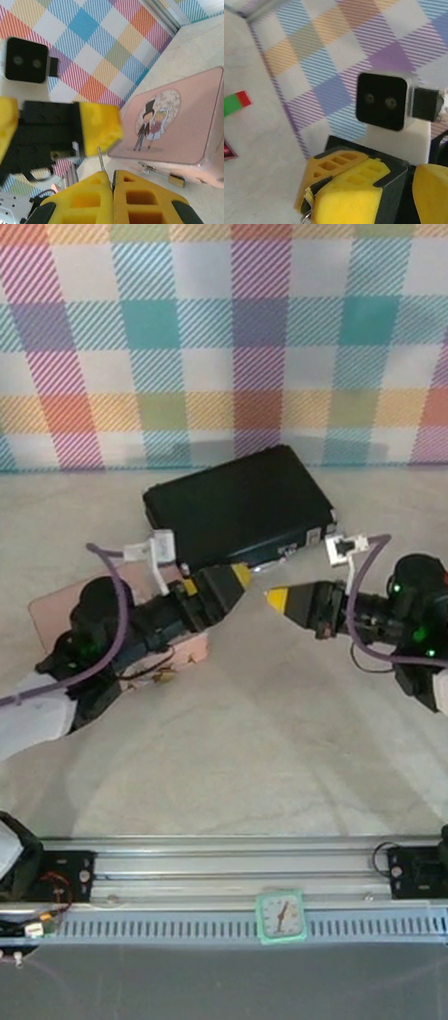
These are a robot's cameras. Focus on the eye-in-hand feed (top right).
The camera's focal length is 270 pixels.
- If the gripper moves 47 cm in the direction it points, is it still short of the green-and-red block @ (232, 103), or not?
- no
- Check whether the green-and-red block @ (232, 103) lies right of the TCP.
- no
